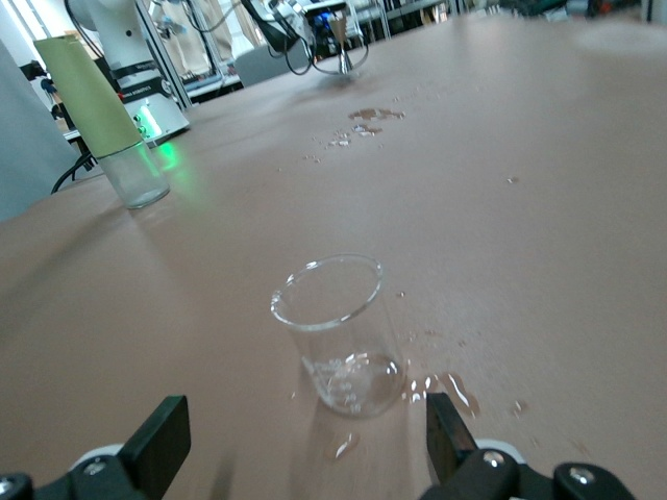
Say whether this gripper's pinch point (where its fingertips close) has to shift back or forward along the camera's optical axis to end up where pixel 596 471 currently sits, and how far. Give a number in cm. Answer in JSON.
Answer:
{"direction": "back", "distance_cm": 6.9}

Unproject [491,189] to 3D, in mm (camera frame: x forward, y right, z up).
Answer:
(330, 127, 51)

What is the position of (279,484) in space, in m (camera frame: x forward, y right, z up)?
(0.172, -0.024, -0.100)

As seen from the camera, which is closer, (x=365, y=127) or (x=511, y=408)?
(x=511, y=408)

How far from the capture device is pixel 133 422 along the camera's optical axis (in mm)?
229

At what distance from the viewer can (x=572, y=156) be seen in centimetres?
33.5

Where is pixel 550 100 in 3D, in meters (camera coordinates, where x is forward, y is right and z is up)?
(0.462, 0.248, 0.175)

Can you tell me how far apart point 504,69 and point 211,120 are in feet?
2.726

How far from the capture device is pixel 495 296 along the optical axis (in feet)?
0.743

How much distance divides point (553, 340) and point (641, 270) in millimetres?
68

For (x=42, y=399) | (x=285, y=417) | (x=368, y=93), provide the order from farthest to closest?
(x=368, y=93) → (x=42, y=399) → (x=285, y=417)

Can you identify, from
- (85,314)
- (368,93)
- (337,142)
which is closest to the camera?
(85,314)

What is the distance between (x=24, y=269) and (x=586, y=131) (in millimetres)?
670

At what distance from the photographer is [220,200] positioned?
517 mm

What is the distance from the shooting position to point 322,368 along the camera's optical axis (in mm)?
218

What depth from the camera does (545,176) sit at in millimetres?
320

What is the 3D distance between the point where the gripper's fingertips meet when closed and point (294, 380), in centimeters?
5.8

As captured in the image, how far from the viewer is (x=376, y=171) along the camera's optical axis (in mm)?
439

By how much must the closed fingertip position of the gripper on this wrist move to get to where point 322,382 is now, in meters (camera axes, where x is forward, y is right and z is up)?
(0.049, 0.004, -0.009)

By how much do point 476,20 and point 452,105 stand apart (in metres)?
0.927

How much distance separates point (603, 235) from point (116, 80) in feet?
3.810

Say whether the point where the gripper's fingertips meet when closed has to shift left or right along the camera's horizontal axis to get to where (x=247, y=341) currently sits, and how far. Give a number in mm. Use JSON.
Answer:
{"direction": "left", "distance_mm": 46}

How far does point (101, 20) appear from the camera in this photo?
3.069 ft

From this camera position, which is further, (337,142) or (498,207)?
(337,142)

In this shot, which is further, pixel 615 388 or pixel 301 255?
pixel 301 255

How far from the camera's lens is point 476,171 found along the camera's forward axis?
36.5 centimetres

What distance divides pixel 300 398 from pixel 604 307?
0.159 meters
